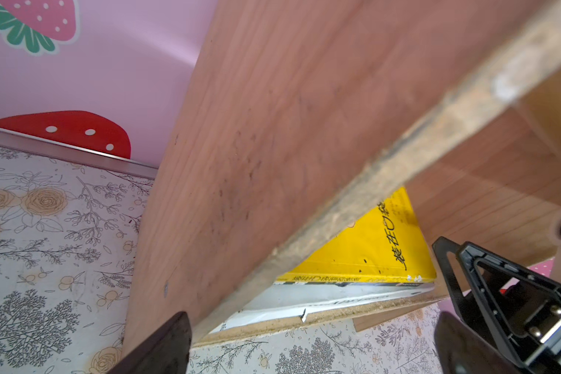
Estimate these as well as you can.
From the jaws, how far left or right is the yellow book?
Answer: Right 2.1 in.
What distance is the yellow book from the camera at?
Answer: Approx. 8.0 in.
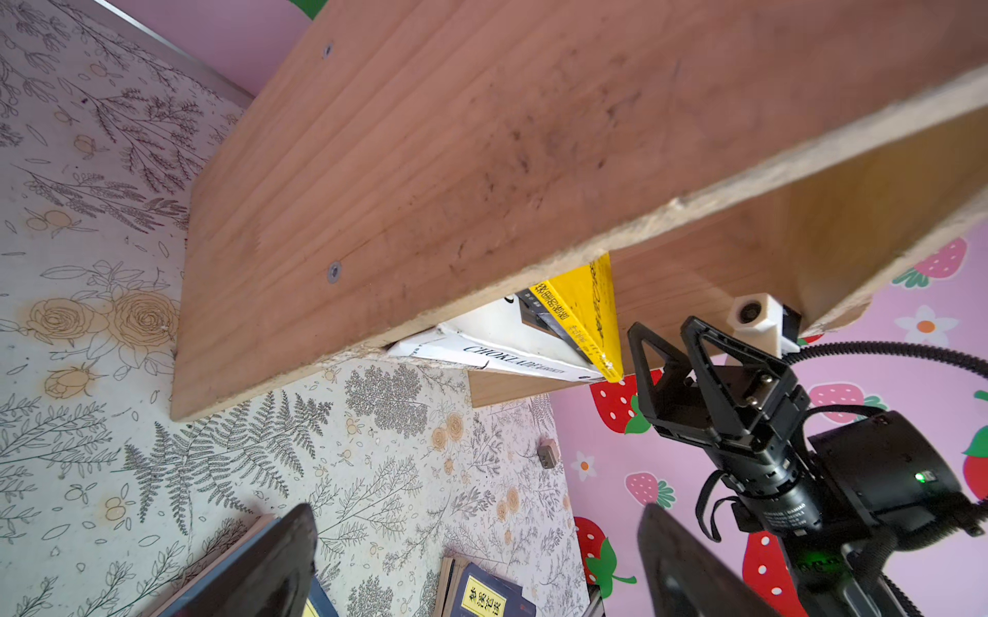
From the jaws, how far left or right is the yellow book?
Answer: Right 2.3 in.
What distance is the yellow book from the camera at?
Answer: Approx. 8.8 in.
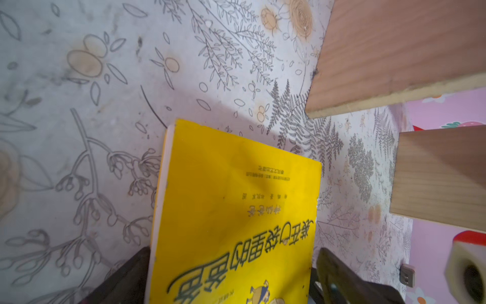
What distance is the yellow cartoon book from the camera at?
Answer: Approx. 3.9 in.
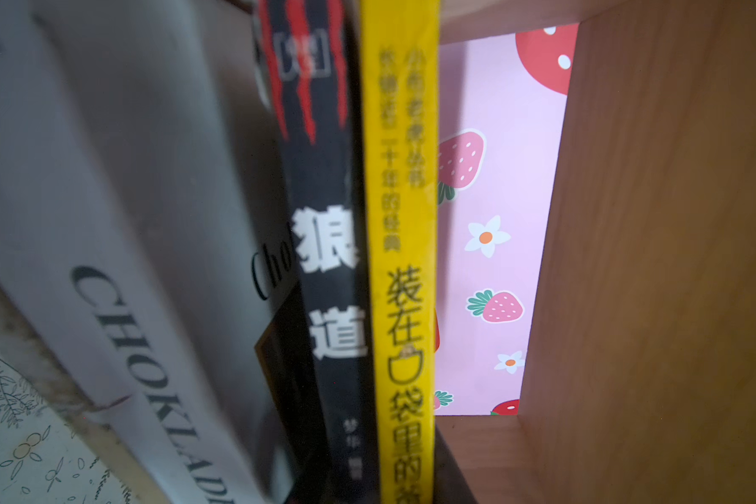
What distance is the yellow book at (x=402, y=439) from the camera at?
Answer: Approx. 2.2 in.
